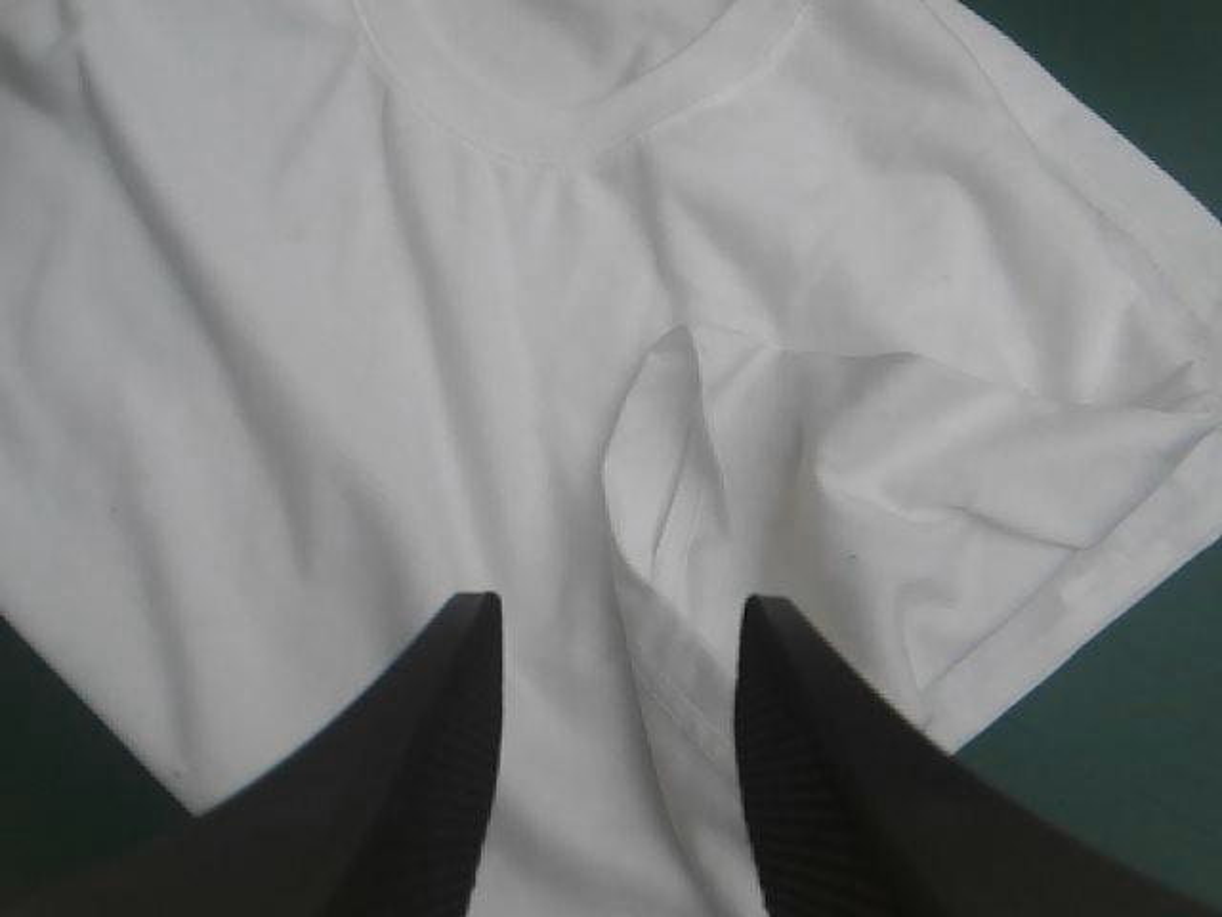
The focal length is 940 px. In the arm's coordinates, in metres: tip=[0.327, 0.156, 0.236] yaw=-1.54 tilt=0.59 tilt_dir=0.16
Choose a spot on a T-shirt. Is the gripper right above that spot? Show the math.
T-shirt: at (631, 316)
Going straight down, the gripper lands at: (653, 643)
Gap right in the image ≈ -0.008 m
Gap up in the image ≈ 0.098 m
Image right, in the arm's axes = (cos(yaw), sin(yaw)) = (cos(-1.54), sin(-1.54)) = (0.031, -1.000)
Image up, in the arm's axes = (-sin(yaw), cos(yaw)) = (1.000, 0.031)
Move = gap right * image right + gap up * image up = -0.008 * (0.031, -1.000) + 0.098 * (1.000, 0.031) = (0.098, 0.011) m
Goal = tip + move = (0.327, 0.156) + (0.098, 0.011) = (0.425, 0.167) m
Distance to move = sqrt(0.098^2 + 0.011^2) = 0.099 m
Lined up (within 0.02 m)? 0.099 >= 0.02, so no
